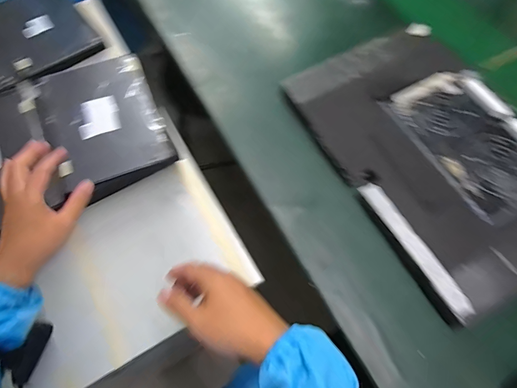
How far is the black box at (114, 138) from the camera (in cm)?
62.6
